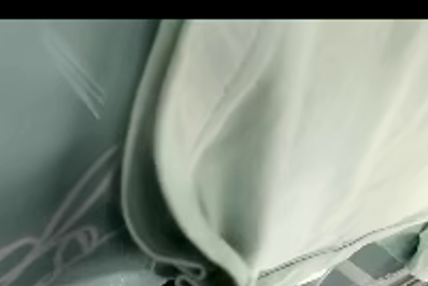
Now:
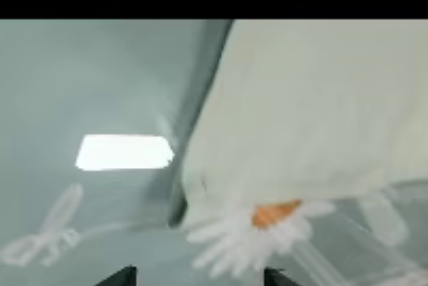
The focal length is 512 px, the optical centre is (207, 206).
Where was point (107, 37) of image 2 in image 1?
out of view
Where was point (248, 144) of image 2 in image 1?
[334, 111]
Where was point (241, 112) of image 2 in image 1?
[348, 61]
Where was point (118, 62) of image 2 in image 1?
out of view
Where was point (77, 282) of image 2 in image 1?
out of view
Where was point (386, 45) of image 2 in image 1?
out of view
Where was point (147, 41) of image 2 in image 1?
out of view
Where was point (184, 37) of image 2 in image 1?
out of view
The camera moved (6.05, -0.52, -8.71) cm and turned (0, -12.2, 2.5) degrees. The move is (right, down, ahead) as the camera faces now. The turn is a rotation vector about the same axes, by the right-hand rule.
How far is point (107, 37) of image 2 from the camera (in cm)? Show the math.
In image 1: out of view, so can't triangulate
Depth by eye ≈ 17.8 cm
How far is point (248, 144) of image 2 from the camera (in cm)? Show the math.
In image 1: (334, 111)
Lens distortion: small
Without the rotation = (334, 111) rotated by (0, 12.2, -2.5) degrees = (453, 95)
Disparity in x = 453 − 248 = 205 px
Pixels from centre = 453 − 207 = 246 px
Depth = (focal length × move right − pixels from centre × move ahead) ÷ disparity = (512 × 6.05 − 246 × (-8.71)) ÷ 205 = (3097.6 − (-2142.66)) ÷ 205 = 5240.26 ÷ 205 = 25.6 cm
